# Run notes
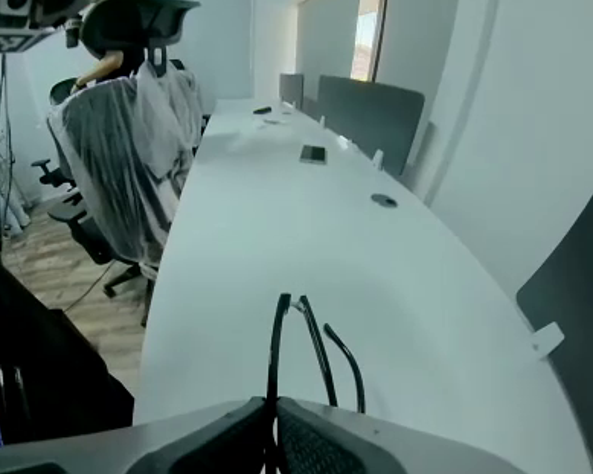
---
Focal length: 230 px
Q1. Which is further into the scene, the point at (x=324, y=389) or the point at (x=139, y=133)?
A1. the point at (x=139, y=133)

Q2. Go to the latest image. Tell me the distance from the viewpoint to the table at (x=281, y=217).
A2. 456 mm

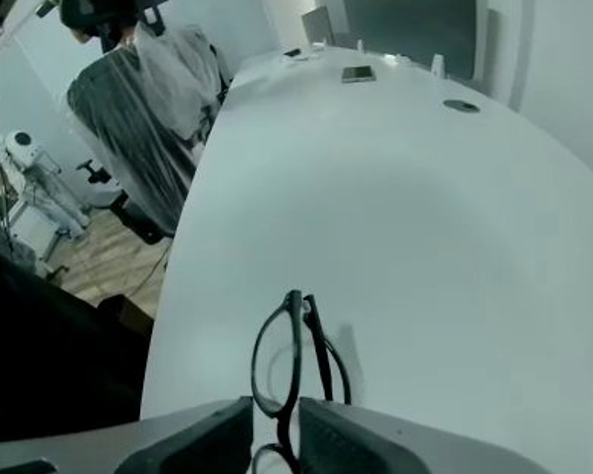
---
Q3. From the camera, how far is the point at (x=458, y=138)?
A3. 290 mm

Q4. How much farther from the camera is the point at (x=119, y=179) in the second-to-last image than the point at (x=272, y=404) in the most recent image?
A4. 479 mm

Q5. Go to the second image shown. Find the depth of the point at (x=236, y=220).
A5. 243 mm

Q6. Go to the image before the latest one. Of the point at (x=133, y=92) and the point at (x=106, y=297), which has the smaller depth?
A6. the point at (x=133, y=92)

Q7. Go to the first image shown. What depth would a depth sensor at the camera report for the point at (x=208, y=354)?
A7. 218 mm

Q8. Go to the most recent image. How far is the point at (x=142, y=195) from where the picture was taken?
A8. 649 mm

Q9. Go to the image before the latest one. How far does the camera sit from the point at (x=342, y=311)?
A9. 288 mm

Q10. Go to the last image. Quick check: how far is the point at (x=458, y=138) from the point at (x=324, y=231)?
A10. 256 mm

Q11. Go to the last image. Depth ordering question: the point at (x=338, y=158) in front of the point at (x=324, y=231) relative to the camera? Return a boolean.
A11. false

